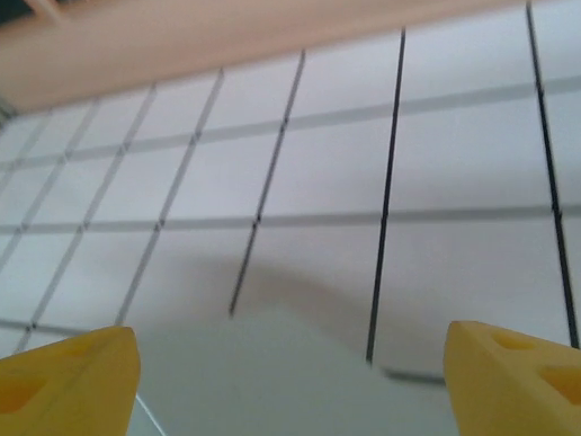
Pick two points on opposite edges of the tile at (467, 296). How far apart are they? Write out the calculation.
Real span ≈ 9.5 cm
Edge pixels: (380, 299), (562, 294)
Apparent span = √((562 − 380)² + (299 − 294)²) = 182 px
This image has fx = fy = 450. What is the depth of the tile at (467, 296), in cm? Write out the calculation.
Distance from the camera = focal length × real span / apparent span = 450 × 9.5 / 182 = 23.5 cm
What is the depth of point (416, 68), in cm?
37.0
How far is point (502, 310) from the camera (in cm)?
23.4
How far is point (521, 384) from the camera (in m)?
0.07
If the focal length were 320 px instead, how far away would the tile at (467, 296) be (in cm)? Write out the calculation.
Distance from the camera = focal length × real span / apparent span = 320 × 9.5 / 182 = 16.7 cm
